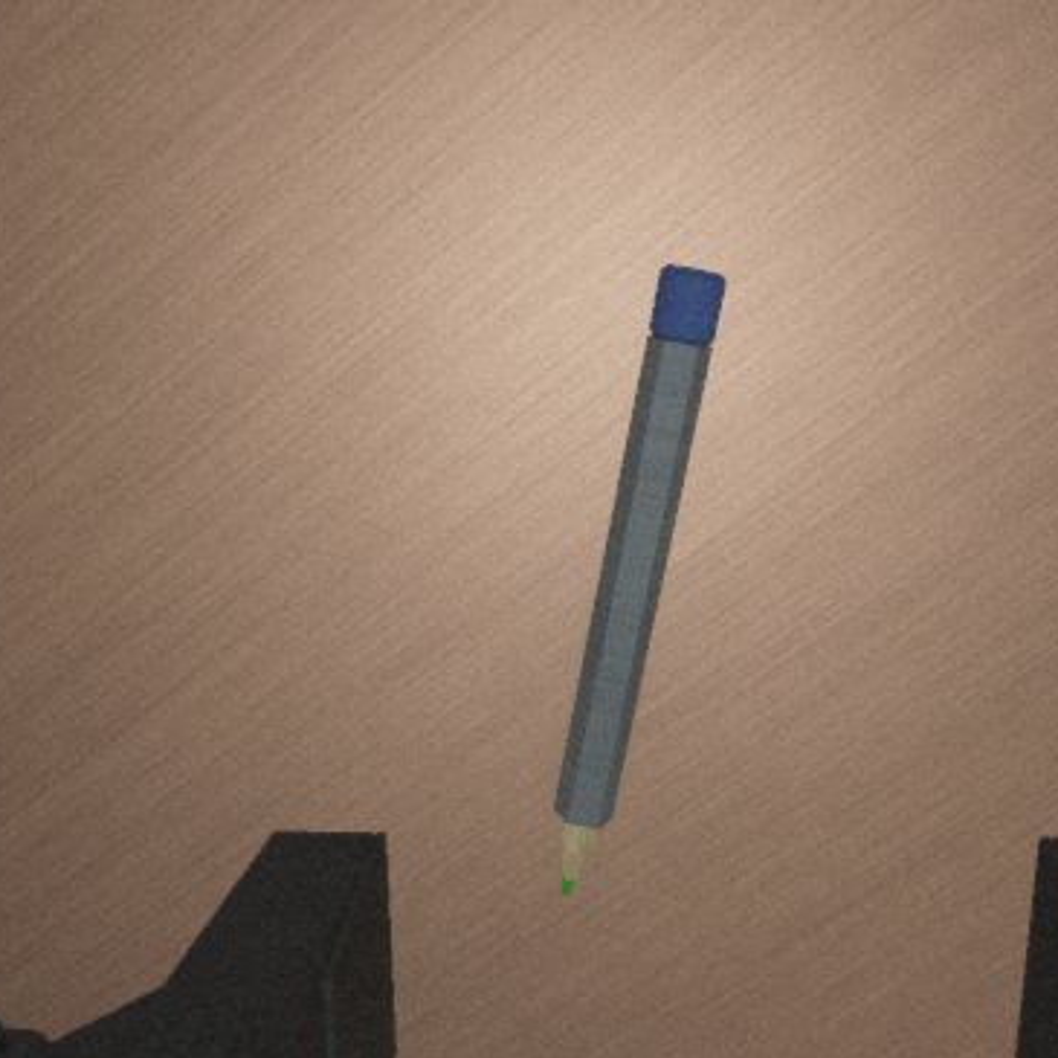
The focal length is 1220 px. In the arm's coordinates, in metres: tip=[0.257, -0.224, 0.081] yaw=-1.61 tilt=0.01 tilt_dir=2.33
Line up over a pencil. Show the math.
Pencil: pixel (636, 555)
Going straight down, the gripper lands at: (668, 604)
Gap right in the image ≈ -0.006 m
Gap up in the image ≈ 0.012 m
Image right, in the arm's axes = (cos(yaw), sin(yaw)) = (cos(-1.61), sin(-1.61)) = (-0.039, -0.999)
Image up, in the arm's axes = (-sin(yaw), cos(yaw)) = (0.999, -0.039)
Move = gap right × image right + gap up × image up = -0.006 × (-0.039, -0.999) + 0.012 × (0.999, -0.039) = (0.012, 0.006) m
Goal = tip + move = (0.257, -0.224) + (0.012, 0.006) = (0.269, -0.218) m
Distance to move = √(0.012² + 0.006²) = 0.013 m
Already lined up (within 0.02 m)? 0.013 < 0.02, so yes
